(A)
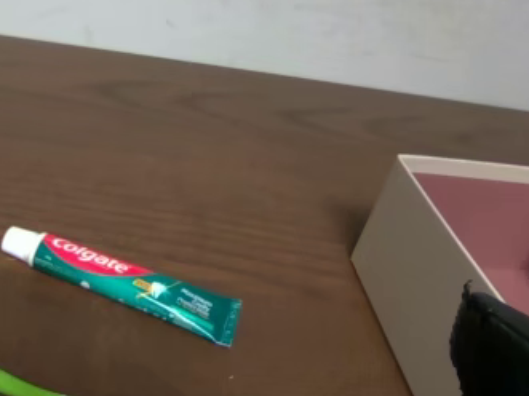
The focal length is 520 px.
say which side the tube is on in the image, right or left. left
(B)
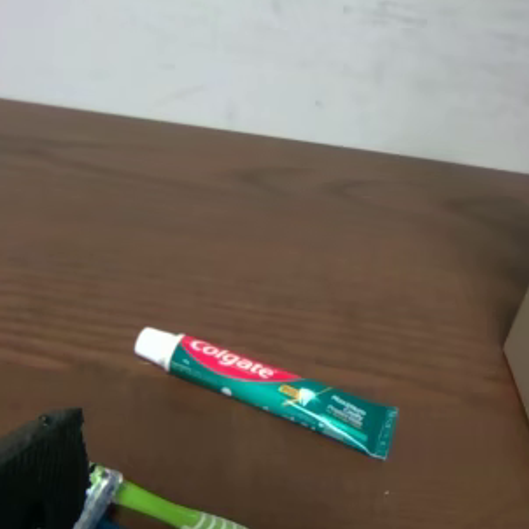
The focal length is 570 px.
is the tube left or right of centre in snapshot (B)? right
